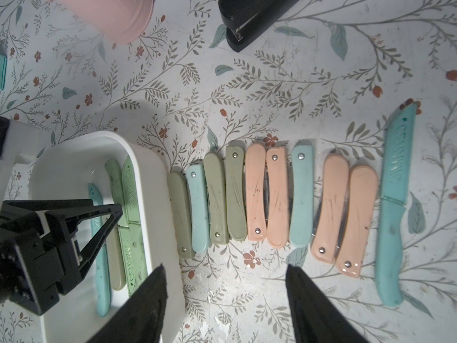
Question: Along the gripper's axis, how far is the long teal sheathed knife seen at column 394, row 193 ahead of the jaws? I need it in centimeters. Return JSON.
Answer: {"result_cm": 8.5}

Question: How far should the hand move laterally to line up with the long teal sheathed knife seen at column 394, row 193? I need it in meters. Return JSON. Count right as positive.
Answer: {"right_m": 0.148}

